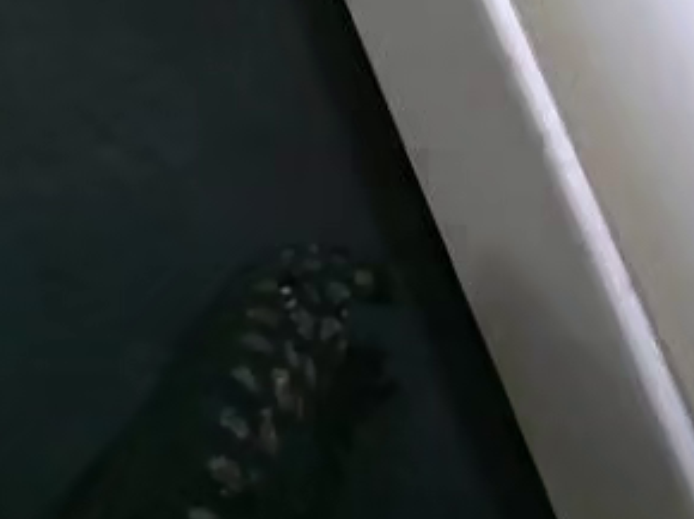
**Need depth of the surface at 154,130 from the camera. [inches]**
4.7 inches.

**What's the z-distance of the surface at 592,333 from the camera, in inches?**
3.7 inches.

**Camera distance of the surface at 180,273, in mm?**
114 millimeters.

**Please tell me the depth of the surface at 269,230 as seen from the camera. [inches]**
4.7 inches.

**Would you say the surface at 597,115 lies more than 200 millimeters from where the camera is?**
Nope.

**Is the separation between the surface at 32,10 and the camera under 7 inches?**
Yep.

